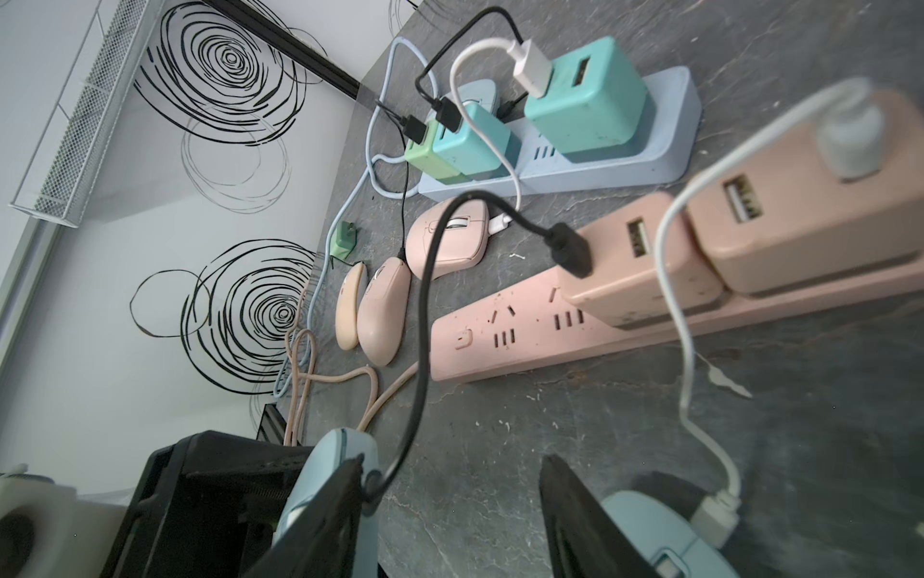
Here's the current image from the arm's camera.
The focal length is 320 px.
(1) If the pink charger near [635, 261] were knocked straight sideways toward the closer of the photo's left and right edges, which edge would it head for, left or right?
1. left
2. right
Solution: 2. right
(2) Would pushing the pink charger near [635, 261] toward the gripper mean moving it leftward in the camera's view?
1. no
2. yes
Solution: 2. yes
(3) Is it correct to say that the pink charger near [635, 261] sits farther from the camera than the pink power strip near [524, 335]?
1. yes
2. no
Solution: 2. no
